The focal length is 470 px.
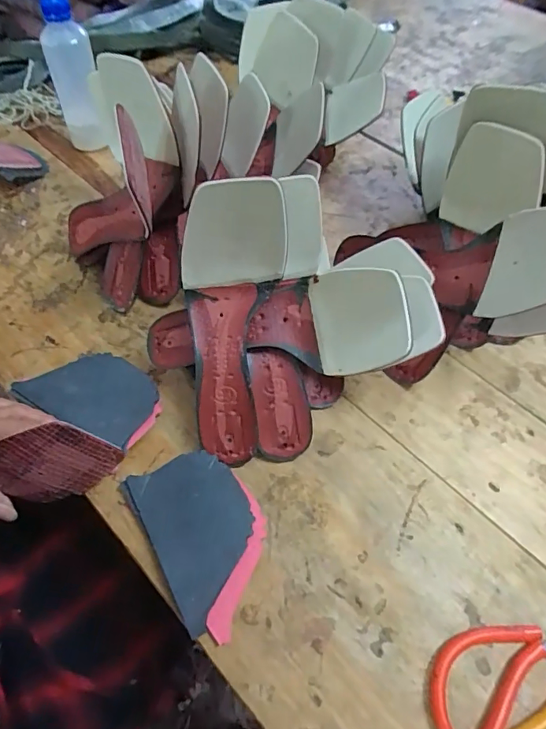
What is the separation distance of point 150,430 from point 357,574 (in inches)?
8.39

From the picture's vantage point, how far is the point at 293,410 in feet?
1.365

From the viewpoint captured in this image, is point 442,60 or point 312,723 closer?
point 312,723

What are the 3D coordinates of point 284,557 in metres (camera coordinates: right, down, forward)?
(0.008, 0.156, 0.379)

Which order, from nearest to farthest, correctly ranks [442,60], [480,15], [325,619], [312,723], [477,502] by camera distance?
1. [312,723]
2. [325,619]
3. [477,502]
4. [442,60]
5. [480,15]

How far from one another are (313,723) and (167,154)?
478 millimetres

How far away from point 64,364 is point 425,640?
389 millimetres

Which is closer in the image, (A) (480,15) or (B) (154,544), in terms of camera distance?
(B) (154,544)

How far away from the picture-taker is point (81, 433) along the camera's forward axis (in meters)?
0.340

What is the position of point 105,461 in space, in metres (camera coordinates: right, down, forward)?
(-0.134, 0.077, 0.361)

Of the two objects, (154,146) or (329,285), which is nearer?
(329,285)

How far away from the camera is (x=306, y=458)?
42.2cm

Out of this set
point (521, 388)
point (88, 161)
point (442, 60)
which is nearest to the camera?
point (521, 388)

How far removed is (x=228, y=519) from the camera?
0.378 meters

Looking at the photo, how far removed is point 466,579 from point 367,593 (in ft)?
0.268

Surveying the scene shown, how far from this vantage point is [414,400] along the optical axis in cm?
46.6

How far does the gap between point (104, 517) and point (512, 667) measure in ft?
1.076

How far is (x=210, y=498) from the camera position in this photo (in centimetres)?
38.2

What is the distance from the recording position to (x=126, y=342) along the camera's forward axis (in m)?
0.470

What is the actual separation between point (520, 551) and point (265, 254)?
322 millimetres

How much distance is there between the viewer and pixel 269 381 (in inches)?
16.25

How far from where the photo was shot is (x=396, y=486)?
1.383 feet

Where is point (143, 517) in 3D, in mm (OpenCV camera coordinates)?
(-105, 123, 371)
